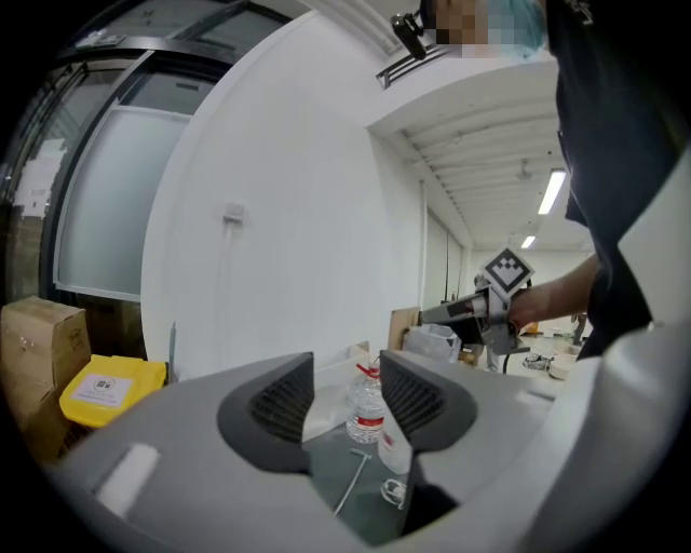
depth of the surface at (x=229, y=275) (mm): 629
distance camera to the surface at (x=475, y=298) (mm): 209
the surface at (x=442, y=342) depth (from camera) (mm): 1239
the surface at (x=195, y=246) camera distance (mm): 528
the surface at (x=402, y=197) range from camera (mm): 1505
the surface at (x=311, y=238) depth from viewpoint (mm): 890
